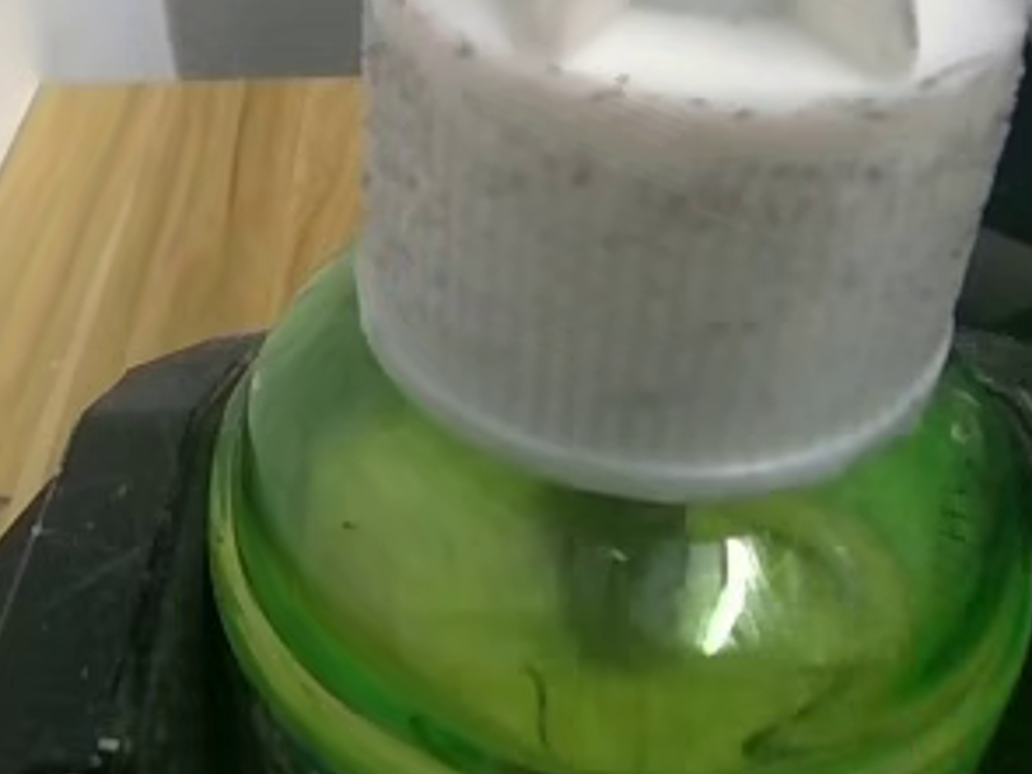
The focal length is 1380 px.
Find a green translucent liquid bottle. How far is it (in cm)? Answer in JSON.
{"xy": [613, 772], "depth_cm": 5.8}
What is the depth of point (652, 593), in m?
0.058
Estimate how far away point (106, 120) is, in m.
0.538
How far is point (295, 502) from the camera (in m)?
0.063
